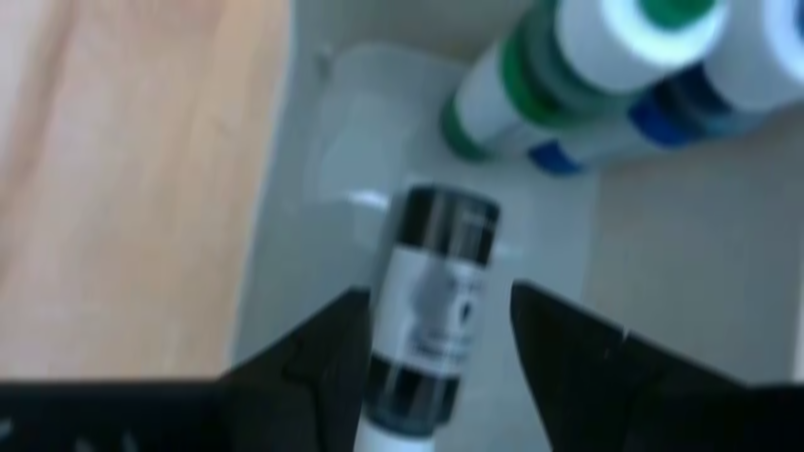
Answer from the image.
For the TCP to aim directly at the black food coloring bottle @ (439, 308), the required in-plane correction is 0.0 centimeters to the left and 1.0 centimeters down.
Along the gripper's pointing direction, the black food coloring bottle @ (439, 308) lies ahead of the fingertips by 1.1 centimeters.
